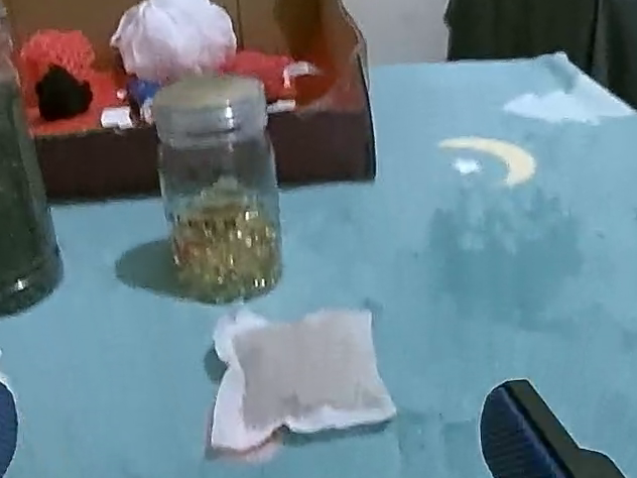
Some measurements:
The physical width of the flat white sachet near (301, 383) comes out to 5.0 centimeters.
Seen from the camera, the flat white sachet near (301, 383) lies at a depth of 17.7 centimeters.
